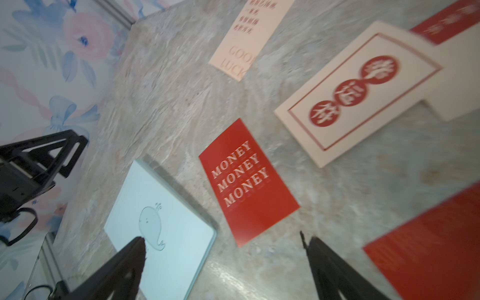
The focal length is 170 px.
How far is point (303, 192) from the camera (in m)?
0.193
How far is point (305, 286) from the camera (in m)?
0.173
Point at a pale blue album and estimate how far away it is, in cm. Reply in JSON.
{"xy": [150, 213], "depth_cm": 29.2}
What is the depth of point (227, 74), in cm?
29.5
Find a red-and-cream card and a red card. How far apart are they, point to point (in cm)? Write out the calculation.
Red-and-cream card: pixel (387, 70), depth ≈ 17.8 cm
Red card: pixel (255, 198), depth ≈ 21.9 cm
Offset in the image plane ≈ 19.2 cm
Depth offset = 21.9 - 17.8 = 4.1 cm
Straight-line distance = √(offset in the image plane² + depth offset²) = √(19.2² + 4.1²) = 19.6 cm
